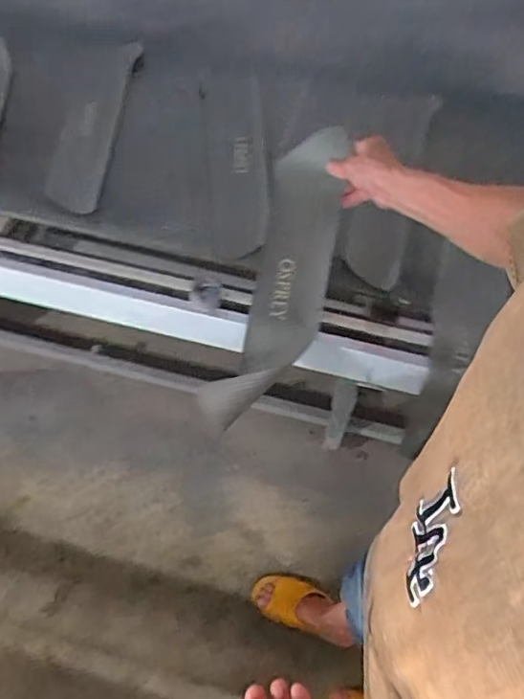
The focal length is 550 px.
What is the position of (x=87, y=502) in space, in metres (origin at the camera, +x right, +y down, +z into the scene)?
(-0.405, 0.354, 1.281)

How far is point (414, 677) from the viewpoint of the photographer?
0.342 m

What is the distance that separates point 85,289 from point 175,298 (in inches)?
4.77

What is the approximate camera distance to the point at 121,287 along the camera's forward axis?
70.1cm

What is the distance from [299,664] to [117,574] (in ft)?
1.398

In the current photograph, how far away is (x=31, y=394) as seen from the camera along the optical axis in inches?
53.34

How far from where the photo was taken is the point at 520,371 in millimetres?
277

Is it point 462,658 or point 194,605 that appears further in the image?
point 194,605

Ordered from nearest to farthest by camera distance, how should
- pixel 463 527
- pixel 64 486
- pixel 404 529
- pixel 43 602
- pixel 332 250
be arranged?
pixel 463 527 → pixel 404 529 → pixel 332 250 → pixel 43 602 → pixel 64 486

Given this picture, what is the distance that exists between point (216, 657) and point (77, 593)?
1.053 feet

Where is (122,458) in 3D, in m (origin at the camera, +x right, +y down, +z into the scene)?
(-0.329, 0.256, 1.305)

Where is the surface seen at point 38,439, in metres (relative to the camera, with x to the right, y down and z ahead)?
(-0.547, 0.219, 1.354)

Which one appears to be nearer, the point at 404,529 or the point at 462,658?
the point at 462,658

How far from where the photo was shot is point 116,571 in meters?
1.202

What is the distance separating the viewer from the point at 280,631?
3.816 feet

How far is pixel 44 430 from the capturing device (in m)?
1.362

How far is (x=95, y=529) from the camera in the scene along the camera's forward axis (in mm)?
1250

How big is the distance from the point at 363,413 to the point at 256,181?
59.4 cm

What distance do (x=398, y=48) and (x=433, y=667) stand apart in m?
0.920

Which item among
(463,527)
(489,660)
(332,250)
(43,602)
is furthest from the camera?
(43,602)

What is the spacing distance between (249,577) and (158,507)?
0.259m

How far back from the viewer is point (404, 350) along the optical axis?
0.649 meters

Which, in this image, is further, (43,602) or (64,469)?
(64,469)
